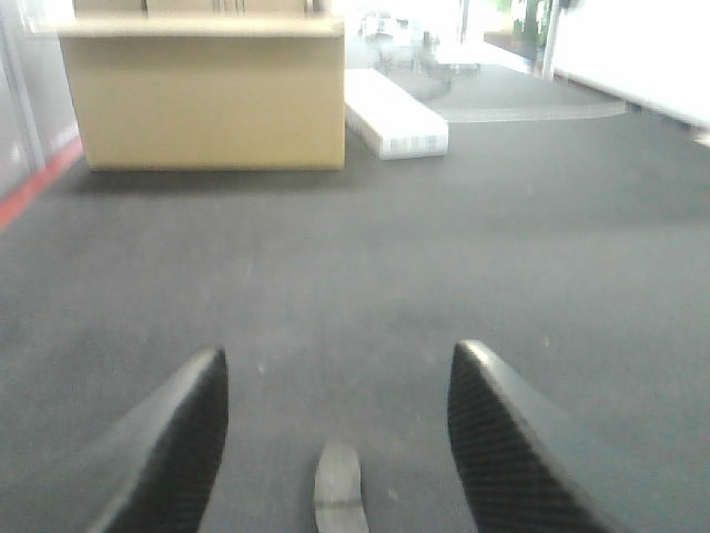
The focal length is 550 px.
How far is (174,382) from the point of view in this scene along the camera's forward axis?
0.10 metres

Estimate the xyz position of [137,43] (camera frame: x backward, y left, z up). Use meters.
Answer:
(-0.863, 0.319, 0.309)

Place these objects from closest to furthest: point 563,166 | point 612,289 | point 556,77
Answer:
point 612,289, point 563,166, point 556,77

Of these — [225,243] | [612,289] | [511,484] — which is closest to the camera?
[511,484]

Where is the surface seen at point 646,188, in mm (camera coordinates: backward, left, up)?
(-899, -495, 87)

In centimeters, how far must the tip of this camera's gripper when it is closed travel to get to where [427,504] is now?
29.8

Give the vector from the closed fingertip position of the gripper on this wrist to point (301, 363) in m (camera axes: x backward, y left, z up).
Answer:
(-0.381, 0.037, -0.081)

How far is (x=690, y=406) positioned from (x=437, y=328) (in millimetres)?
220

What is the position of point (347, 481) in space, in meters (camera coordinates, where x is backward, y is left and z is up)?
(-0.375, -0.004, -0.163)

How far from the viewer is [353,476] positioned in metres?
0.38

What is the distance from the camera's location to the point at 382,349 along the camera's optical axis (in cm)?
52.1

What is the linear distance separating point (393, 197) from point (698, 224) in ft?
1.42

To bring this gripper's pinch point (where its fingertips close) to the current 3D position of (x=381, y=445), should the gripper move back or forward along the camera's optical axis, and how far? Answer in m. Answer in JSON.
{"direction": "forward", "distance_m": 0.297}

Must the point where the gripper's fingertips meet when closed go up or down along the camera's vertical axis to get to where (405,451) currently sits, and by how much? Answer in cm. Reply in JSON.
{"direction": "down", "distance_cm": 12.7}

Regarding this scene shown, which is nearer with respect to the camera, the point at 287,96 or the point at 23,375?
the point at 23,375

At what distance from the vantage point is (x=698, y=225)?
77.4 cm

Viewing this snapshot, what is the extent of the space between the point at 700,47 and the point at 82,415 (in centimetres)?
133.1

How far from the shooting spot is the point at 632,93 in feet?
4.60

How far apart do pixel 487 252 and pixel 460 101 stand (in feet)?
2.82

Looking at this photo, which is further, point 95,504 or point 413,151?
point 413,151

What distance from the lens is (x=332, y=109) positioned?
3.064 ft

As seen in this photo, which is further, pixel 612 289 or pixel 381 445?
pixel 612 289

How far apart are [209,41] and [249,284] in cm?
44.5

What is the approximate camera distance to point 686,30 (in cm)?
121.3

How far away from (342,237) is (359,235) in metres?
0.02

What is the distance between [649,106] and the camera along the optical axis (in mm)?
1339

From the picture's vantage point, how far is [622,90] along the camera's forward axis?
56.69 inches
